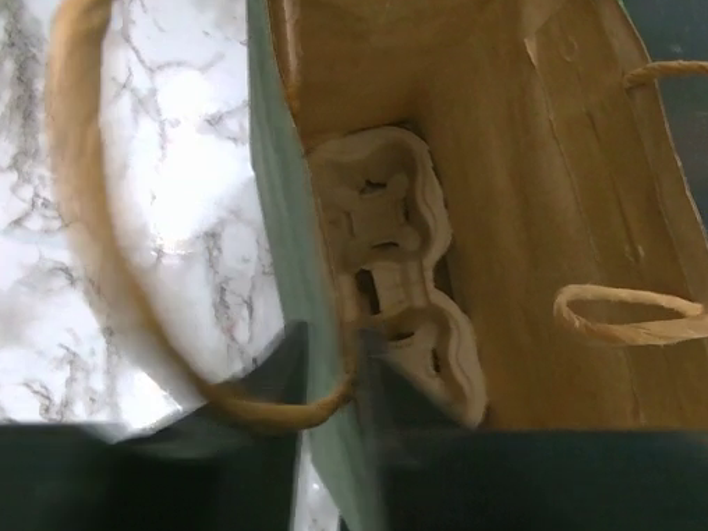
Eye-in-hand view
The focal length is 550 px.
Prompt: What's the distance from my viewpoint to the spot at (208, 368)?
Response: ~380 mm

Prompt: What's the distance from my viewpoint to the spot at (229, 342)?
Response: ~386 mm

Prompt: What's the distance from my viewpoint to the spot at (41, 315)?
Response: ~364 mm

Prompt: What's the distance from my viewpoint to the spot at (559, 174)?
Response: ~253 mm

